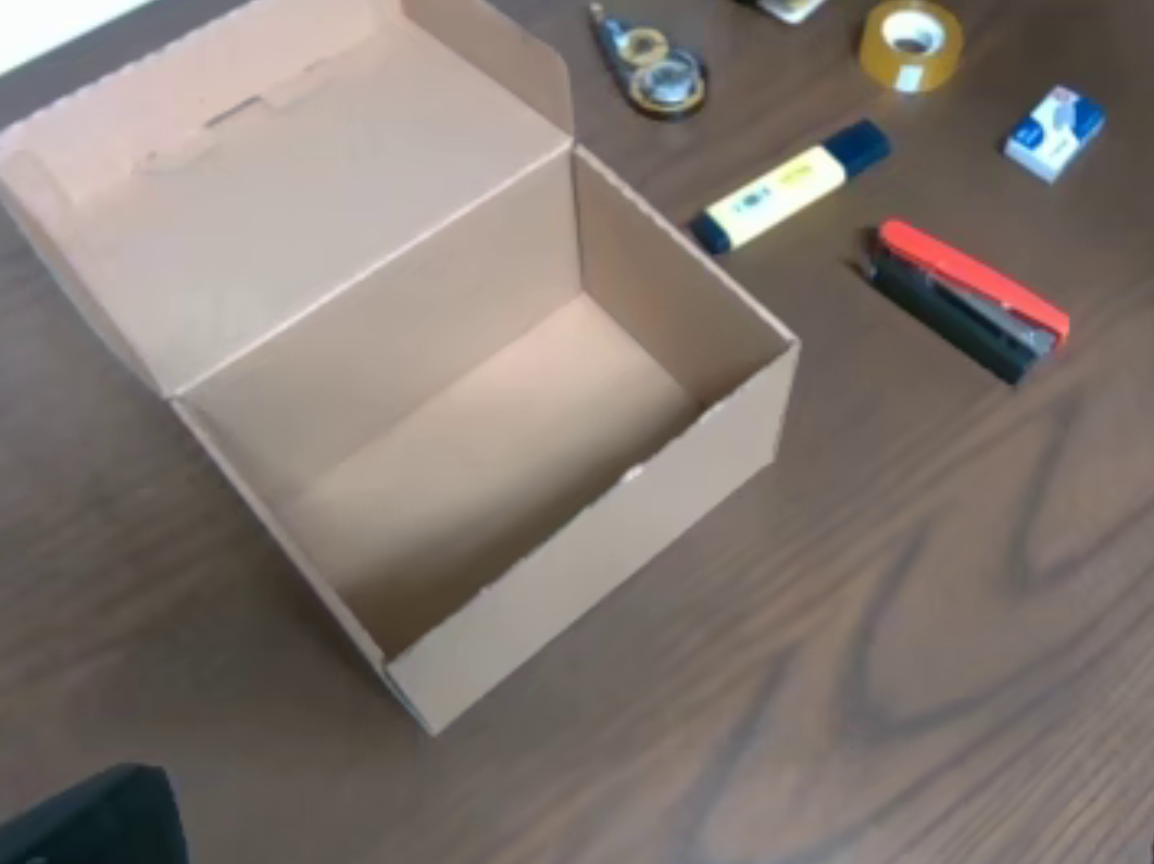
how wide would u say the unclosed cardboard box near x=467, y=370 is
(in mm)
192 mm.
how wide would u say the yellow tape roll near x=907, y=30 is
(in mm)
53 mm.
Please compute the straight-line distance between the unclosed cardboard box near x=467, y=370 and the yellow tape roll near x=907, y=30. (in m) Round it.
0.32 m.
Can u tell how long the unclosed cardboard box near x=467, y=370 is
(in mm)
295 mm.
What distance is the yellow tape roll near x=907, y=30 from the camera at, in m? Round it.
0.59 m.
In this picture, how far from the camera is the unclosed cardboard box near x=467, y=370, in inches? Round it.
20 in.
